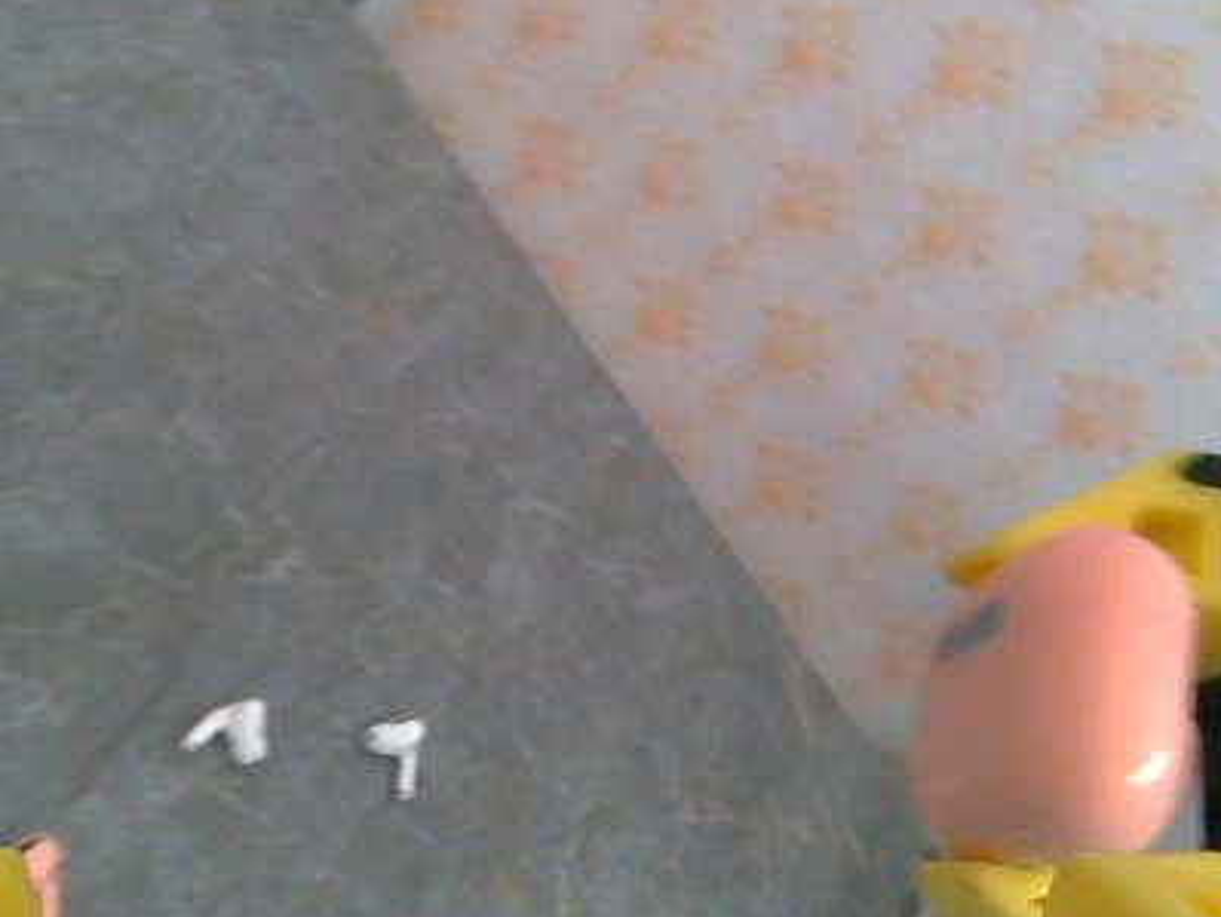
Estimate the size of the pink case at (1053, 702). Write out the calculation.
Actual size ~ 4.2 cm
Opposite edges: (1053, 535), (1053, 860)
Size in pixels = 860 - 535 = 325 px
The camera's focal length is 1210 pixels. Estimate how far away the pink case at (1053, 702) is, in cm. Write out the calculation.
Distance = focal length * actual size / size in pixels = 1210 * 4.2 / 325 = 15.6 cm
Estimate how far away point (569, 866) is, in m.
0.517
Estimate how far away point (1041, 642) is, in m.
0.154
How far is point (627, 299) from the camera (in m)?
0.843
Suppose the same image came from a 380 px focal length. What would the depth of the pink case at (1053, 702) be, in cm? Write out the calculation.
Distance = focal length * actual size / size in pixels = 380 * 4.2 / 325 = 4.9 cm
